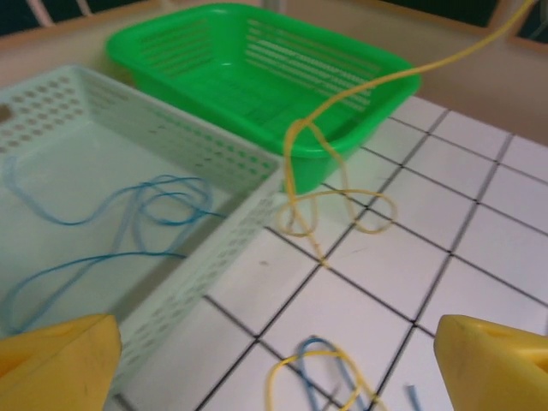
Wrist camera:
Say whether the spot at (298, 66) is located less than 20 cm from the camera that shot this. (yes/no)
no
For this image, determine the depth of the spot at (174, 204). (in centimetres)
38.0
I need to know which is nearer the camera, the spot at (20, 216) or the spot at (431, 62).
spot at (20, 216)
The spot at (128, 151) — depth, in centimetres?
43.7
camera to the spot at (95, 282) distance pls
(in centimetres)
31.1
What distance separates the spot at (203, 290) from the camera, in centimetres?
30.0
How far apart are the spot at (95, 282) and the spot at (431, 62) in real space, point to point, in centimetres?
61.2
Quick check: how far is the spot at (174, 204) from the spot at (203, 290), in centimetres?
12.2
